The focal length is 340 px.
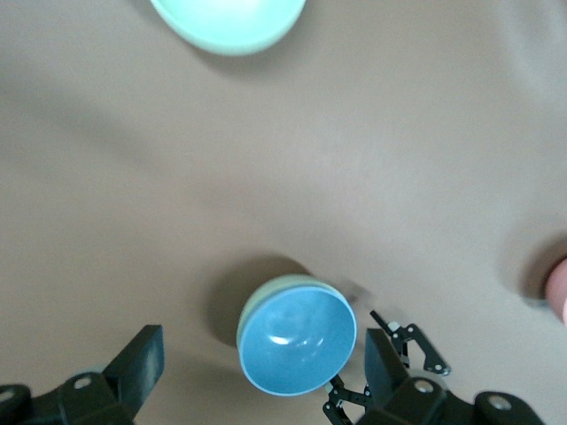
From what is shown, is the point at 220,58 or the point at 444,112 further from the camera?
the point at 444,112

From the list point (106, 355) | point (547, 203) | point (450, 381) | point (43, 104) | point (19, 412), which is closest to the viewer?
point (19, 412)

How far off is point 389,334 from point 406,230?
131mm

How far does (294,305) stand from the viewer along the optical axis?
411 millimetres

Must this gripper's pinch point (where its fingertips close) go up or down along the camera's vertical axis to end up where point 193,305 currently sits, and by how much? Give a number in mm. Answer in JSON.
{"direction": "down", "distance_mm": 41}

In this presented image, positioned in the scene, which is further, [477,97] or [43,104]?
[477,97]

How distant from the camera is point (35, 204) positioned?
0.33 meters

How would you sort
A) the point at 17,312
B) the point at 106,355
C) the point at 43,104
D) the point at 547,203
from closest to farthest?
the point at 43,104
the point at 17,312
the point at 106,355
the point at 547,203

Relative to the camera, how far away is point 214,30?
0.29 meters

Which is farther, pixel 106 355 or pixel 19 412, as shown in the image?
pixel 106 355

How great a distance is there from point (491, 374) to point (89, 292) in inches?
24.33

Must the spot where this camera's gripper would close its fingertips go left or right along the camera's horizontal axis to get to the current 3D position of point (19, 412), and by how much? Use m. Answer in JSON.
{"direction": "left", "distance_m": 0.064}

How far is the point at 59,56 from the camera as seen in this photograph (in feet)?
0.96

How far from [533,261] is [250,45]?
505 mm

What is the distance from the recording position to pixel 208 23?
0.29 meters

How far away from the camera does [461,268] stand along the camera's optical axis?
479mm

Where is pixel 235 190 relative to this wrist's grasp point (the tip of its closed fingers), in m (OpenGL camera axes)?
(-0.044, 0.090, -0.204)

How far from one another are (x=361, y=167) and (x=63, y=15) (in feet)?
1.03

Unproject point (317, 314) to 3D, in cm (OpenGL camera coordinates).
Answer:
(3.8, -11.9, -41.4)

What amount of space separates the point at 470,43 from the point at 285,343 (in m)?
0.40

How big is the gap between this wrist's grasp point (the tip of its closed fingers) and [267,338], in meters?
0.26

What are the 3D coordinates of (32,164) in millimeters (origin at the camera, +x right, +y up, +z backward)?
(-235, 48, -315)

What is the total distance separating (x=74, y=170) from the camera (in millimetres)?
326

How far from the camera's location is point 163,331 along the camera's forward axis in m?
0.40

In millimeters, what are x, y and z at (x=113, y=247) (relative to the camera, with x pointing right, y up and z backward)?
(-180, -33, -357)

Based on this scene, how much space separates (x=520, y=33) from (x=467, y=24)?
0.07 meters

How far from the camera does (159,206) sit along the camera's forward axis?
355mm
